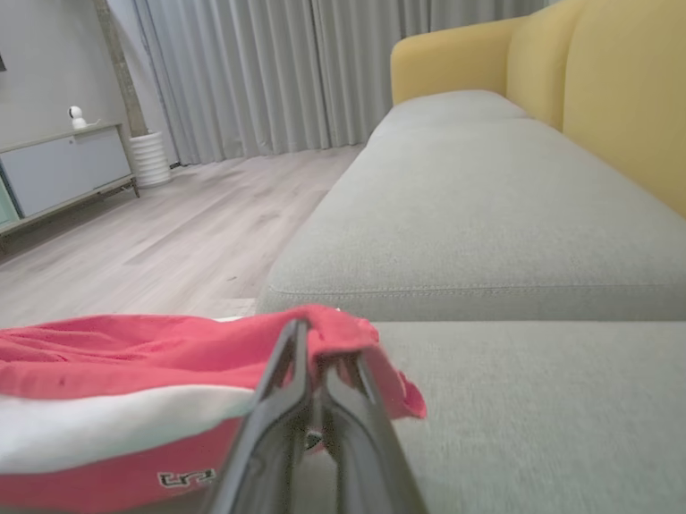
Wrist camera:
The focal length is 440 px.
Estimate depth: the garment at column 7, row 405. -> About 0.4 feet.
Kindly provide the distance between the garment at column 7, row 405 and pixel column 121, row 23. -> About 13.6 feet.
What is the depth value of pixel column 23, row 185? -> About 7.0 feet.
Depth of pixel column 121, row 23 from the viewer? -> About 11.4 feet.
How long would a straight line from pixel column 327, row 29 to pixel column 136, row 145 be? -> About 5.5 feet.
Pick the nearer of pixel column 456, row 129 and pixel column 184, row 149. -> Pixel column 456, row 129.
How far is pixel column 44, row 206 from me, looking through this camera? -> About 7.3 feet.
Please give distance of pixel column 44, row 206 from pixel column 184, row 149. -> About 6.5 feet.
